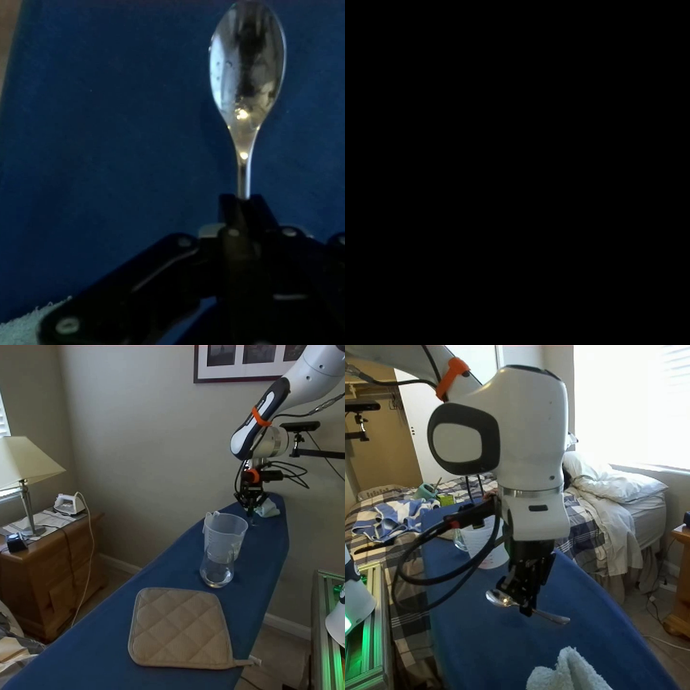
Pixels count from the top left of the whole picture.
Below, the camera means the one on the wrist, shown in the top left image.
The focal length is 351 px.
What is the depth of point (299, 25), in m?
0.18
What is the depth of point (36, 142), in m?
0.20
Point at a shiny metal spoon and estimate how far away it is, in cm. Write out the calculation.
Position in the image: (247, 63)
Edge pixels: (214, 99), (277, 99)
Size in pixels = 277 - 214 = 63 px
Physical size ~ 2.8 cm
Distance = focal length * physical size / size in pixels = 351 * 2.8 / 63 = 15.6 cm
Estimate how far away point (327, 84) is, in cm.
18.8
